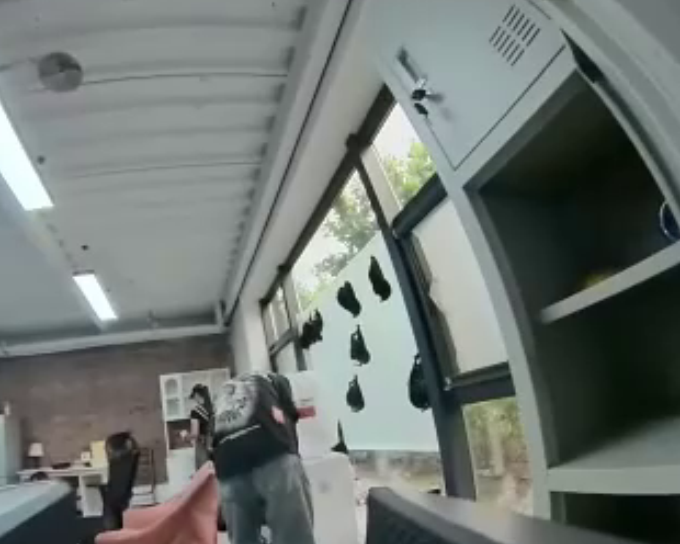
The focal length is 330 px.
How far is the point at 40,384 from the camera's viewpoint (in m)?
3.06

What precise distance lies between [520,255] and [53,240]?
10.354 feet

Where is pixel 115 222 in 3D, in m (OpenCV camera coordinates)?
(-1.865, -0.493, 2.371)

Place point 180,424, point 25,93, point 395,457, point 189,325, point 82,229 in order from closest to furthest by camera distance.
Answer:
point 25,93
point 395,457
point 82,229
point 180,424
point 189,325

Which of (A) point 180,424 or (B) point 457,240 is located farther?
(A) point 180,424

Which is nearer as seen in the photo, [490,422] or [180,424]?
[490,422]

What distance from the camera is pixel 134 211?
2366 millimetres

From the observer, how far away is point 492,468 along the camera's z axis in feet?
4.38

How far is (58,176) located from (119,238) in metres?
0.95

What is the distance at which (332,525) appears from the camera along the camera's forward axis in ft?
4.62

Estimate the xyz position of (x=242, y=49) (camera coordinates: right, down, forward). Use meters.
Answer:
(-0.441, -1.237, 1.623)

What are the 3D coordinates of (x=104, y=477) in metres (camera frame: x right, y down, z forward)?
(-2.698, 2.501, 2.769)

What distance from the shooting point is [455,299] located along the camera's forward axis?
60.17 inches

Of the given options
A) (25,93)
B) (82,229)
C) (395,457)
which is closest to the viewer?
(25,93)

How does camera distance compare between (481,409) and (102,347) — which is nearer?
(481,409)

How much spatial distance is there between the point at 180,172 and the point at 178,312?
110.06 inches

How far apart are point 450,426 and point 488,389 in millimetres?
284

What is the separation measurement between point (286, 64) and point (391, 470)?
256.5cm

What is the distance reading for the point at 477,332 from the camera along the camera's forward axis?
1.42m

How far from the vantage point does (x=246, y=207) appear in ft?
9.48

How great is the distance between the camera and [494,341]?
4.377 feet

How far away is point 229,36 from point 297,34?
37.0 cm

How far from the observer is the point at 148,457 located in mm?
3387
